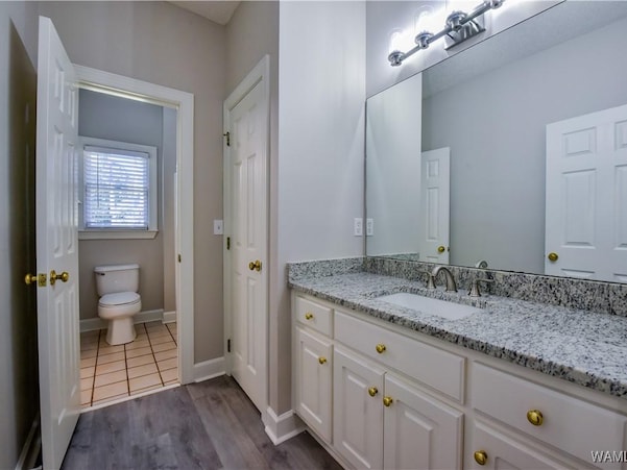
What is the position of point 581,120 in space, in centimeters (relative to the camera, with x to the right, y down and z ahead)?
(99, -42, 107)

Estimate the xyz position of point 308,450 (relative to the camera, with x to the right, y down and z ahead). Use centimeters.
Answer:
(-3, 109, 144)

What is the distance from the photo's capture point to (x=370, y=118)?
1845 millimetres

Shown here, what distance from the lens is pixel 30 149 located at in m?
1.43

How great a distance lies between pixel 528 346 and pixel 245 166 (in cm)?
169

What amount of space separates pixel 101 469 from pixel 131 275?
204 cm

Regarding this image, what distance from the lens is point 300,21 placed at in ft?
5.06

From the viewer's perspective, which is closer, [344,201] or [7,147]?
[7,147]

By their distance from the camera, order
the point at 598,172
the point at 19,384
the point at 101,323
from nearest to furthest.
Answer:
the point at 598,172
the point at 19,384
the point at 101,323

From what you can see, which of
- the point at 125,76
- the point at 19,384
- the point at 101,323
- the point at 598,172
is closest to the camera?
the point at 598,172

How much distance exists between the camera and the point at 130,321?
2.72 m

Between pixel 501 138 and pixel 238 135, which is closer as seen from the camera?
pixel 501 138

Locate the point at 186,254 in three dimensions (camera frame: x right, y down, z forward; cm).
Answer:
(-91, 14, 202)

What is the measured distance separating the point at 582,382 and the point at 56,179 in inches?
75.1

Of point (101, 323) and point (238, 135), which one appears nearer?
point (238, 135)

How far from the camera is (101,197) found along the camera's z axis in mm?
3016

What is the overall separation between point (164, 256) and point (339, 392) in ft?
9.23

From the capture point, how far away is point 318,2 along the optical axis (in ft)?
5.28

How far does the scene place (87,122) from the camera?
294cm

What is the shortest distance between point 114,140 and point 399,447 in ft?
12.1

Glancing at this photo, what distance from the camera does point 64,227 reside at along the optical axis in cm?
138

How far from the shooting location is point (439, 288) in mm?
1413

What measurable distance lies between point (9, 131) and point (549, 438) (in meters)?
2.09
